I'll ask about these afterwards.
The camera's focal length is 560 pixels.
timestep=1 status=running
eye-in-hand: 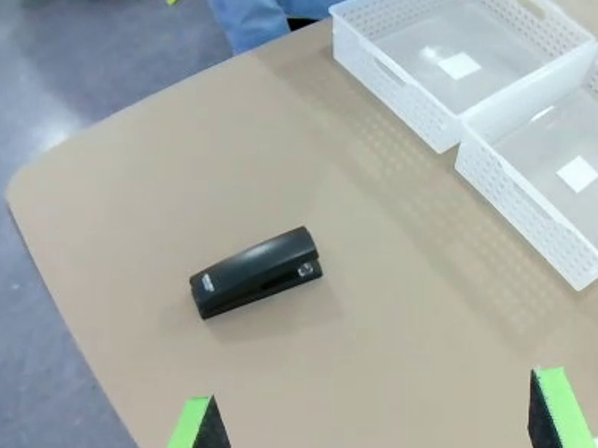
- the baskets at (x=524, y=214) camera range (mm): 532
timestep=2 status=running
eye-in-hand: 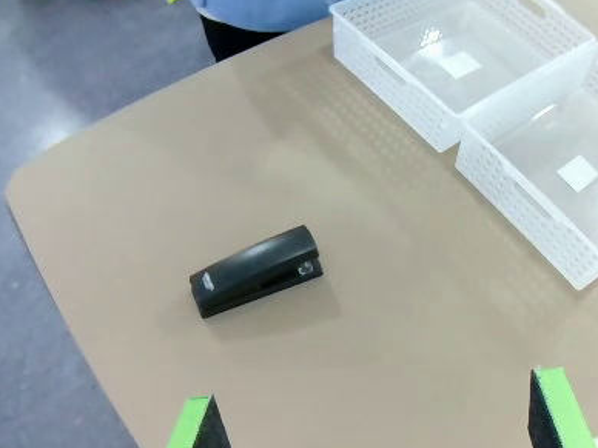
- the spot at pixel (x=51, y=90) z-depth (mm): 1910
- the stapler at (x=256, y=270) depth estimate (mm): 478
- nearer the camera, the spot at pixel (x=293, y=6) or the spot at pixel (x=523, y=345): spot at pixel (x=523, y=345)
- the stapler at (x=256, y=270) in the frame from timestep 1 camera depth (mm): 479
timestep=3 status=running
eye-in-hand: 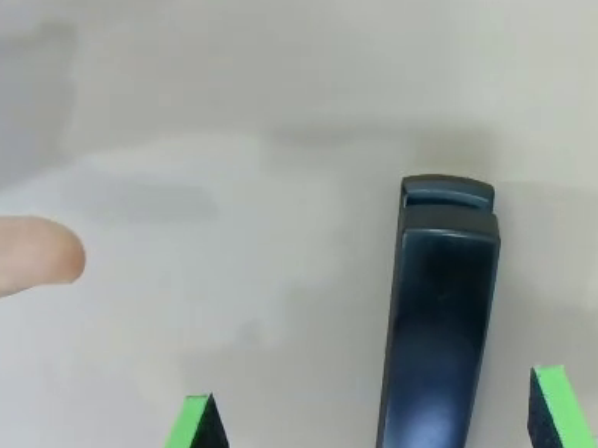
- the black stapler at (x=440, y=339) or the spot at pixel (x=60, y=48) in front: black stapler at (x=440, y=339)
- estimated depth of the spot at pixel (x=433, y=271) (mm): 148
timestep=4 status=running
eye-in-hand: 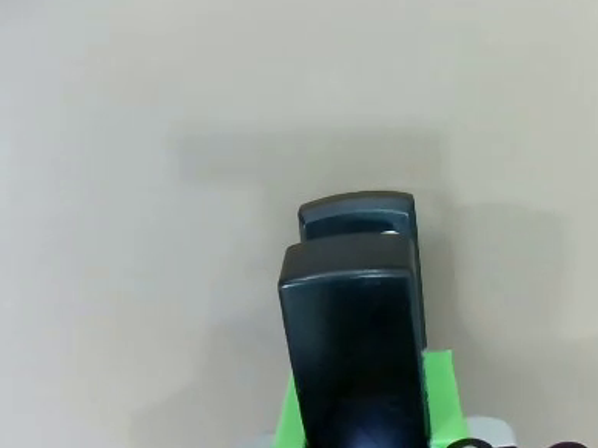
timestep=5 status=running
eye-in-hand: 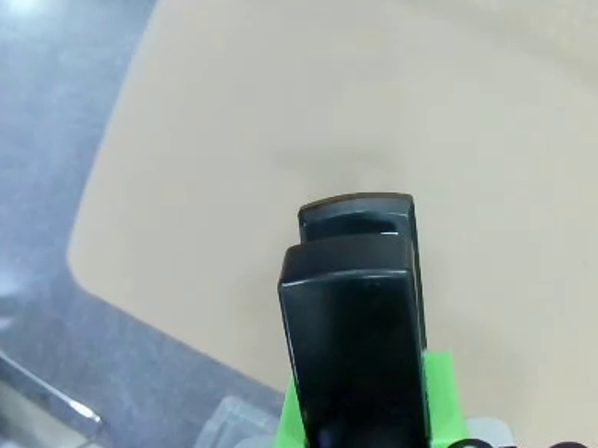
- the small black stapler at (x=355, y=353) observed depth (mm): 109
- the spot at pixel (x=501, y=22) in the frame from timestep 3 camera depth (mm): 180
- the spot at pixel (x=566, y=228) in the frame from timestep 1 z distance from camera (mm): 484
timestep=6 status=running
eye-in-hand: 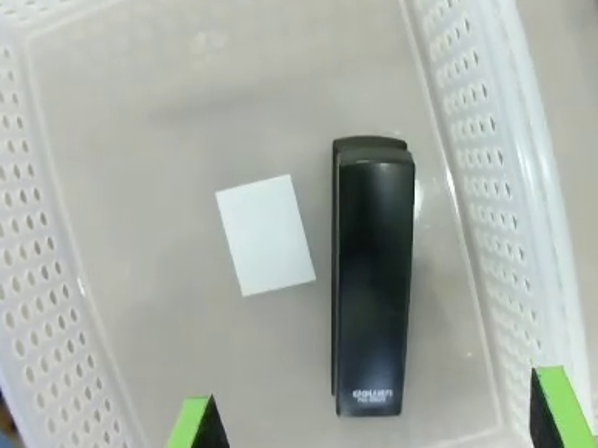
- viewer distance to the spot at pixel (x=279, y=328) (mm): 259
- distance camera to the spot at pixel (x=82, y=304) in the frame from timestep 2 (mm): 500
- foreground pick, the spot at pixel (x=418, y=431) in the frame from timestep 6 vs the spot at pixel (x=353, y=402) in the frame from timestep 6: spot at pixel (x=353, y=402) in the frame from timestep 6
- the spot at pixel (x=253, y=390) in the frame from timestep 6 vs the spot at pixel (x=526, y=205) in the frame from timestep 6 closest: spot at pixel (x=526, y=205) in the frame from timestep 6
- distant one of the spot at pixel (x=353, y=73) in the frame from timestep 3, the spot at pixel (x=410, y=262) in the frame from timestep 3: spot at pixel (x=353, y=73) in the frame from timestep 3
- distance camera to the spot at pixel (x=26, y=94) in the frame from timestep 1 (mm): 1903
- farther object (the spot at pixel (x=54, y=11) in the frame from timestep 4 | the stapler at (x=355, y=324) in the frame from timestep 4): spot at pixel (x=54, y=11) in the frame from timestep 4
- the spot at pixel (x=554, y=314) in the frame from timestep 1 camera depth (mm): 513
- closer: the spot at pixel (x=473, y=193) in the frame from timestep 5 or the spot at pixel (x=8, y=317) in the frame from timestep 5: spot at pixel (x=473, y=193) in the frame from timestep 5
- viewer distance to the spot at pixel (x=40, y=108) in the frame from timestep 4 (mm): 170
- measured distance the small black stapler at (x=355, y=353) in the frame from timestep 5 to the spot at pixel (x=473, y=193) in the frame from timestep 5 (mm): 315
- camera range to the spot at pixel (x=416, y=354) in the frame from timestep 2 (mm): 487
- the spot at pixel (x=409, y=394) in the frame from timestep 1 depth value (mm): 468
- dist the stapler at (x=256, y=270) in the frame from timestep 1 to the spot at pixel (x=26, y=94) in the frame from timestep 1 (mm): 1813
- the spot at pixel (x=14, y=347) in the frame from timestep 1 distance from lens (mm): 1392
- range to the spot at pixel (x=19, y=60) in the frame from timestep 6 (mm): 241
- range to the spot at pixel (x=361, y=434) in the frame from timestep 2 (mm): 447
